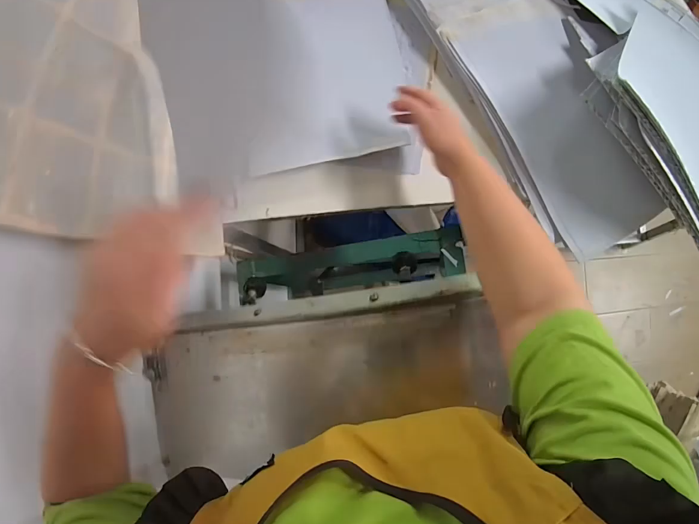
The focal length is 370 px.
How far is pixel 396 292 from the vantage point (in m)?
0.488

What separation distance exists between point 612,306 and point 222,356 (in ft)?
4.083

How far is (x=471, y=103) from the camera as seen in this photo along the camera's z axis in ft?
1.772

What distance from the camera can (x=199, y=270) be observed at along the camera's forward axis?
0.785 metres

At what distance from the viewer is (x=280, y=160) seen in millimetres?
591

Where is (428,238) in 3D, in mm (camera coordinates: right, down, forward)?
(149, -44, 685)

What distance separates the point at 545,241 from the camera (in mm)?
329

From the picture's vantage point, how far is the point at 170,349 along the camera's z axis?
549mm

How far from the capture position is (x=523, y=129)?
0.480 meters

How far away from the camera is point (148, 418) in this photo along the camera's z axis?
1.843ft

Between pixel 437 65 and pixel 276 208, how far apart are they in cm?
37.3

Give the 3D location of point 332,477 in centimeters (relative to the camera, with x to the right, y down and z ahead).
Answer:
(-1.3, 17.1, 25.8)

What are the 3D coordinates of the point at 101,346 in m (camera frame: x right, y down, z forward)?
(-0.175, 0.060, 0.213)

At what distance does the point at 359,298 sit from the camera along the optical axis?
49.5 cm
